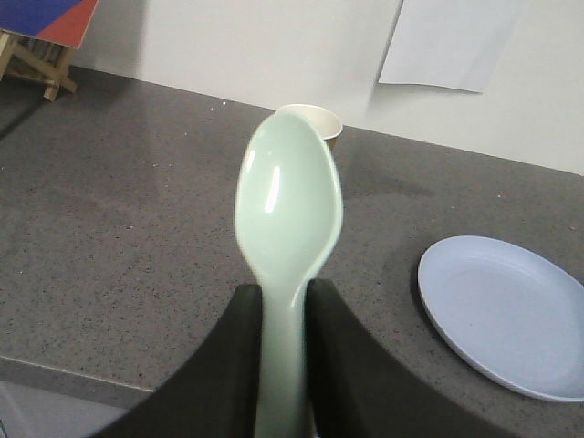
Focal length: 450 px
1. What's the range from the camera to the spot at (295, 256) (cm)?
approximately 14.8 centimetres
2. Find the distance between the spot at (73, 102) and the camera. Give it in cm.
approximately 76.2 centimetres
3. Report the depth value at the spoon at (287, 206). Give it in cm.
approximately 16.3 centimetres
